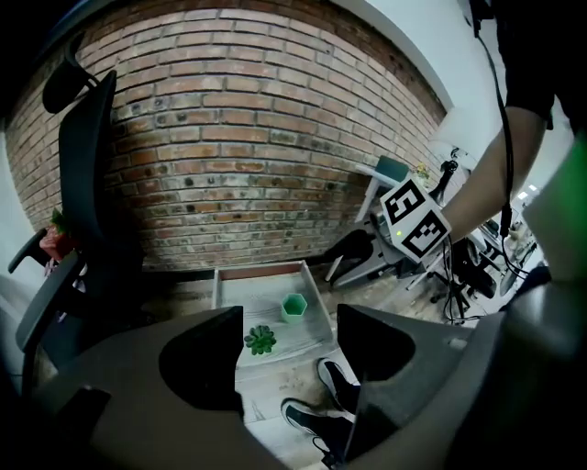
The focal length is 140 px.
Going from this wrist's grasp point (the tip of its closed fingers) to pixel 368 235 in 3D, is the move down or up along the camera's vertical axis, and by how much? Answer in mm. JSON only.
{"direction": "up", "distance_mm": 55}

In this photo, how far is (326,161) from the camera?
594mm

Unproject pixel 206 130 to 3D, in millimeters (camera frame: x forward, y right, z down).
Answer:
(370, -301, -368)

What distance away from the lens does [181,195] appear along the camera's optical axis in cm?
47.1

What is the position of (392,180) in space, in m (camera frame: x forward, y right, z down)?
(0.480, 0.401, -0.230)

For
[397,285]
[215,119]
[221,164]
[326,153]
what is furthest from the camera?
[397,285]

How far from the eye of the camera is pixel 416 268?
0.173 m

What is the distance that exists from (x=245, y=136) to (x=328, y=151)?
362mm

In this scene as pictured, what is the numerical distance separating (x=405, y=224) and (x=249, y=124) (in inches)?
21.77

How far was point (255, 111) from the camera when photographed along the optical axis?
38.5 centimetres

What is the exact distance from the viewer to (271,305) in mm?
435

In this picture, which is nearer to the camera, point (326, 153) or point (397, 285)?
point (326, 153)

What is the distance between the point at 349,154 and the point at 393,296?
3.631 ft

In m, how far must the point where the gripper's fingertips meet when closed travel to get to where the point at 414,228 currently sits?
0.142

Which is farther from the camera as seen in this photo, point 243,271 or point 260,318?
point 243,271

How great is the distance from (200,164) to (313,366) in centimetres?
102.0

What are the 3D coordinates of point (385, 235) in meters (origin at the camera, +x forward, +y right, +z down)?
(0.178, 0.130, -0.002)

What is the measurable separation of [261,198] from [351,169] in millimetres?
486

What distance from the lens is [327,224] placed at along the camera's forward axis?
865 mm

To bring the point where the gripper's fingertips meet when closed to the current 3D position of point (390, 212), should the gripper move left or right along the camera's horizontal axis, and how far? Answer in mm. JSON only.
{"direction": "right", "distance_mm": 123}

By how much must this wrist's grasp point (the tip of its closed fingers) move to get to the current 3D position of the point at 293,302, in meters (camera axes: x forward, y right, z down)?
(0.294, -0.007, 0.148)

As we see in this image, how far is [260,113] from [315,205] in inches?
19.42

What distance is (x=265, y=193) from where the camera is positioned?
23.70 inches

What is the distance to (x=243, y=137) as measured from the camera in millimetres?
430

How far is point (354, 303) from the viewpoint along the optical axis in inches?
34.52

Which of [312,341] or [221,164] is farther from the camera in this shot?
[221,164]

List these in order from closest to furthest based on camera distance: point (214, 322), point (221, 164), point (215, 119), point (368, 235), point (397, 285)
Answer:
point (214, 322) < point (368, 235) < point (215, 119) < point (221, 164) < point (397, 285)
